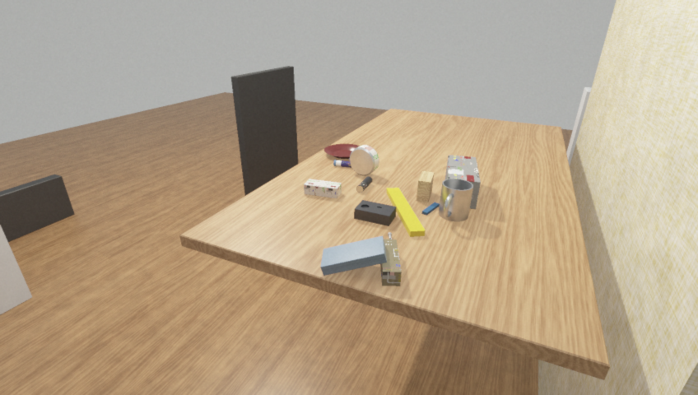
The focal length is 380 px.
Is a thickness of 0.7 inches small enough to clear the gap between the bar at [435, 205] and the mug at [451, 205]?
No
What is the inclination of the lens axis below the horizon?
26 deg
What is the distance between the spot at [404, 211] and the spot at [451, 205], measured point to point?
4.2 inches
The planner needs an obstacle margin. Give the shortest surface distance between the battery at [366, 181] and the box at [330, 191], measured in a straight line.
1.5 inches
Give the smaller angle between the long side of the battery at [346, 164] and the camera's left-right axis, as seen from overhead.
14 deg
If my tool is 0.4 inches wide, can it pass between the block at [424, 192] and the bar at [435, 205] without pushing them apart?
Yes
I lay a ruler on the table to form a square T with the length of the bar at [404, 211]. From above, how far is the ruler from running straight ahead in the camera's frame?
82 deg
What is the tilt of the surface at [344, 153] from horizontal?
2 deg
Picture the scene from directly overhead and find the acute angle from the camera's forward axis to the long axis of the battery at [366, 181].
23 deg
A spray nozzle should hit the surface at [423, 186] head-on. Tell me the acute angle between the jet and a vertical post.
89 deg
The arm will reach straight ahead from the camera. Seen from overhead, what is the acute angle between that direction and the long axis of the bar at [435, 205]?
39 deg
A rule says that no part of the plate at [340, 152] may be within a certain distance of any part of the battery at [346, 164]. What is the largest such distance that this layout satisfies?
1.3 inches
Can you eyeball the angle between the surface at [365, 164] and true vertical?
0 deg
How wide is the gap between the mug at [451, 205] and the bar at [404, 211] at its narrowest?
2.2 inches
